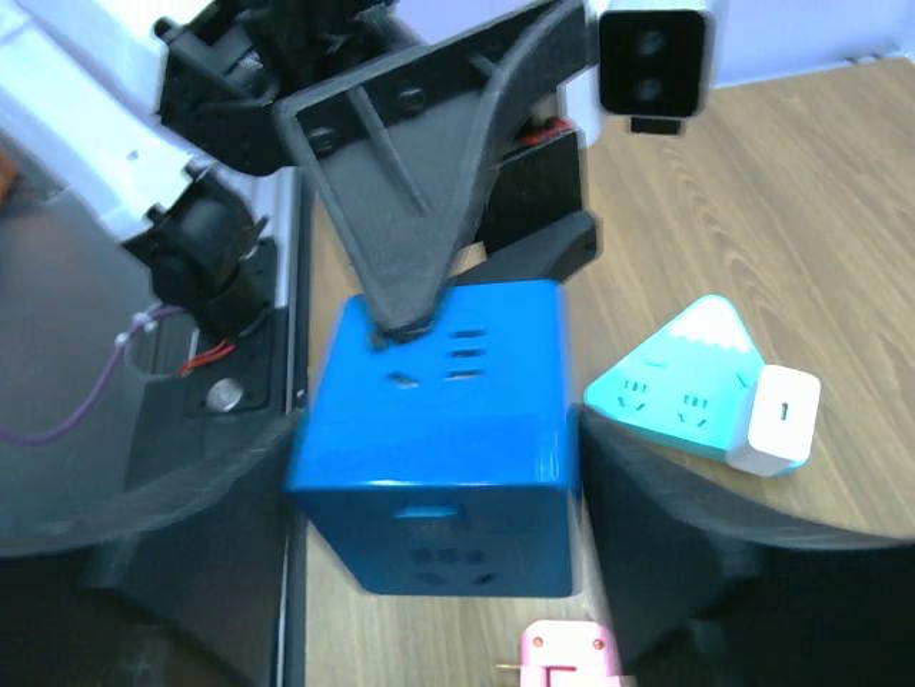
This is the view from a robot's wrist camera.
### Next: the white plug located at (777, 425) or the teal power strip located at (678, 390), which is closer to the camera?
white plug

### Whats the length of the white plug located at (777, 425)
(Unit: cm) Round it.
7

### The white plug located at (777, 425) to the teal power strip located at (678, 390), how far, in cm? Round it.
8

